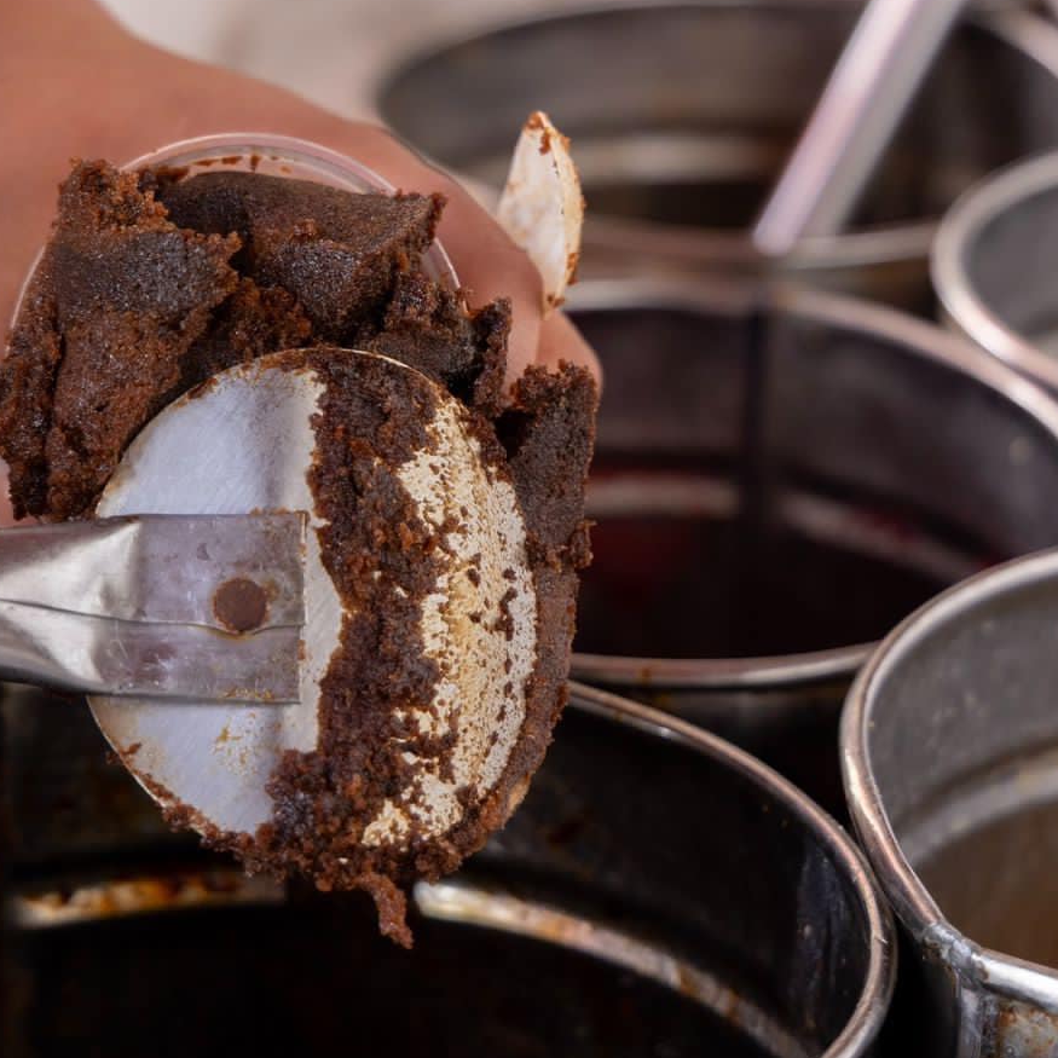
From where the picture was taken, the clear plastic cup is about 527 millimeters away.
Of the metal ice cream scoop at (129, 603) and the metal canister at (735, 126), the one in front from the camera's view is the metal ice cream scoop.
